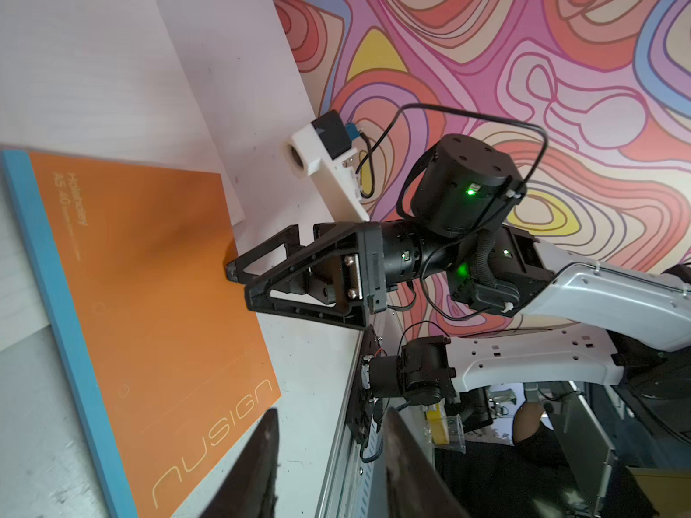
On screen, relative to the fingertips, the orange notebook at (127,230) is higher.
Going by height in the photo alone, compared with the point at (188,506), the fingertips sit higher.
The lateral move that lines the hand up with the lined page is 164 millimeters left.
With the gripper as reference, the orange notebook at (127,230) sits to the left.
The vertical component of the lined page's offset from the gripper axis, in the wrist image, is 101 millimeters up.
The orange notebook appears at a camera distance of 196 millimeters.
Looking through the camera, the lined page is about 180 millimeters away.
